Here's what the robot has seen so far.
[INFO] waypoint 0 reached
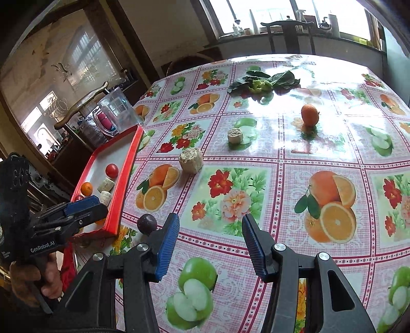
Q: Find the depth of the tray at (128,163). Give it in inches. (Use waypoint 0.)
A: That's 11.3 inches.
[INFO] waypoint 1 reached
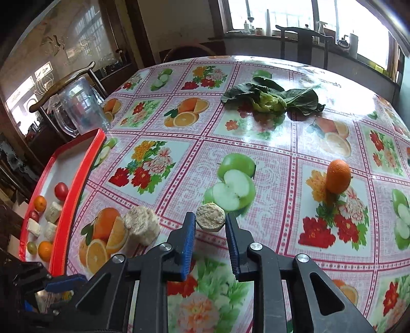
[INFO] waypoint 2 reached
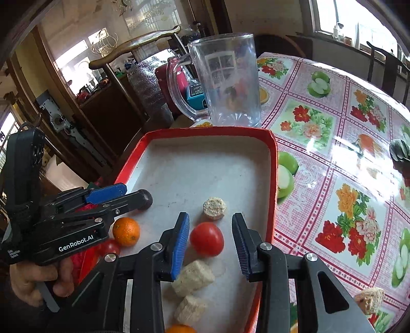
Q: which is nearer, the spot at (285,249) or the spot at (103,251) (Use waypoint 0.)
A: That would be the spot at (285,249).
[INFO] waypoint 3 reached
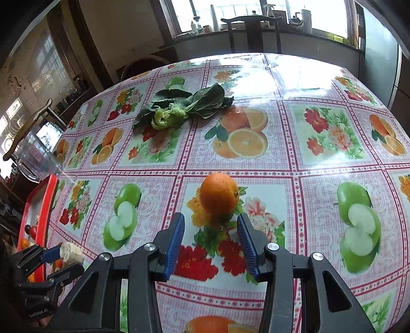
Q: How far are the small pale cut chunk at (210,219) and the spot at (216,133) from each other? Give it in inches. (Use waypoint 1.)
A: Just about 5.3 inches.
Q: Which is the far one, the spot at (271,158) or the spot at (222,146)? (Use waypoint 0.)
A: Probably the spot at (222,146).
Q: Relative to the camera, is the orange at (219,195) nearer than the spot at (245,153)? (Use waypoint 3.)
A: yes
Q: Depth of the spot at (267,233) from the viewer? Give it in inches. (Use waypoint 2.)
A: It's roughly 5.2 inches from the lens.
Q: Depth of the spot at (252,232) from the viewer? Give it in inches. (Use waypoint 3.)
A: 3.7 inches or so.
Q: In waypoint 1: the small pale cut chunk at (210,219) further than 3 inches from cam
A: yes
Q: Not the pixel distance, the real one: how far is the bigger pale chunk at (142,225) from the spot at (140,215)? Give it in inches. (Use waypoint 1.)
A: Around 0.4 inches, point to point.
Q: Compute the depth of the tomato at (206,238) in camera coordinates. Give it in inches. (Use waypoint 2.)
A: Somewhere near 5.2 inches.
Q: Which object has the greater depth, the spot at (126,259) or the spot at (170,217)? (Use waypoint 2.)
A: The spot at (170,217) is further away.
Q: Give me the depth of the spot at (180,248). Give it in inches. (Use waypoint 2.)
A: I'd estimate 3.4 inches.
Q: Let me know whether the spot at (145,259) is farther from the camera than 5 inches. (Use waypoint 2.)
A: no
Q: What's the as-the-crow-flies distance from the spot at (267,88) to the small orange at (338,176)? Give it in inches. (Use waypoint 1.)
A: Approximately 7.5 inches.
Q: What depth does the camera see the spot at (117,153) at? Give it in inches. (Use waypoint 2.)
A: Maybe 41.1 inches.
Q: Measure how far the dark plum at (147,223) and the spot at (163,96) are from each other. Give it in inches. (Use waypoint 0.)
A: roughly 17.4 inches
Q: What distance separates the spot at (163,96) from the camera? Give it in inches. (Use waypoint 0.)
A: I'd say 18.5 inches.
